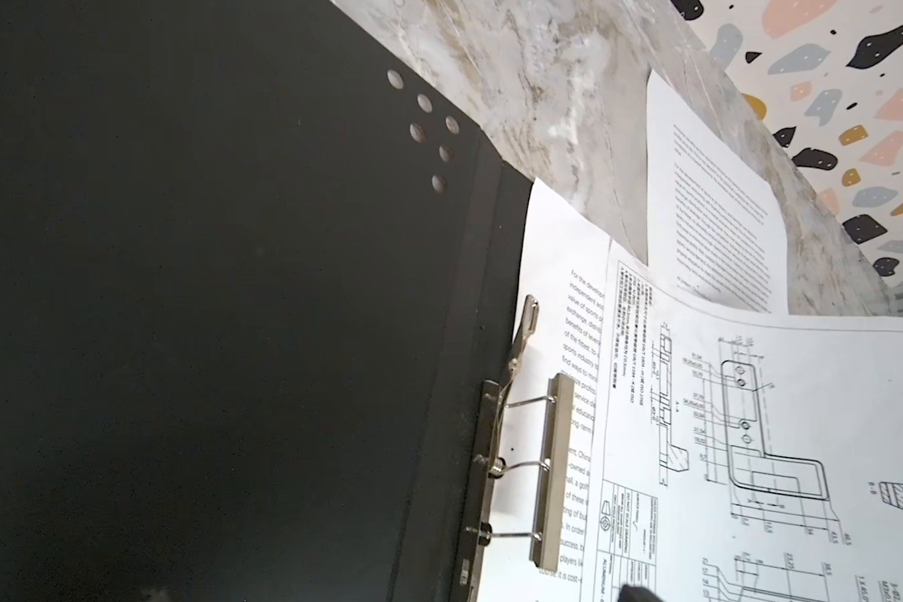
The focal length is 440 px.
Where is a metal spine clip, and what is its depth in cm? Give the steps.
Pixel: (487, 468)
Edge pixels: (468, 477), (564, 492)
Size in pixels = √((564 − 468)² + (492 − 477)²) = 97 px
True size ≈ 3.5 cm
Distance from the camera = focal length × true size ÷ size in pixels = 440 × 3.5 ÷ 97 = 15.9 cm
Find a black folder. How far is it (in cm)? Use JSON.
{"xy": [147, 233], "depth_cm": 12.3}
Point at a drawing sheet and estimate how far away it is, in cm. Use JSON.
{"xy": [783, 482], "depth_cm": 25.1}
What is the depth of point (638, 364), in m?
0.245
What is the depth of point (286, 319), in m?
0.139
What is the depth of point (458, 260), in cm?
18.3
